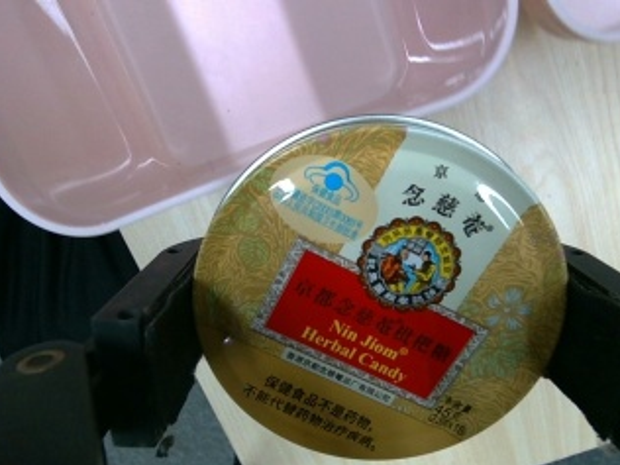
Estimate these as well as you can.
The span of the round candy tin from edge to edge is 6.1 cm.
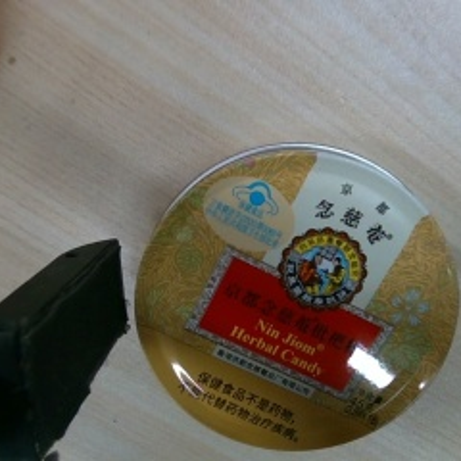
The span of the tin from edge to edge is 6.9 cm.
